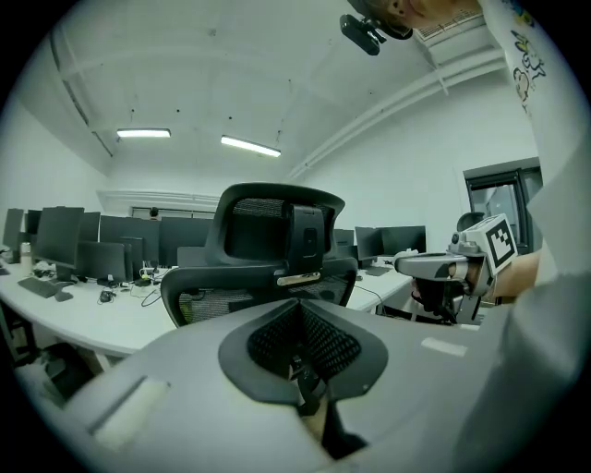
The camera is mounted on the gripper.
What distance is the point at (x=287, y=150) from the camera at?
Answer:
roughly 3.11m
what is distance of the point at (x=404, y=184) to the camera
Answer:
roughly 1.58m
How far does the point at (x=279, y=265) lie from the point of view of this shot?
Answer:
roughly 0.25m
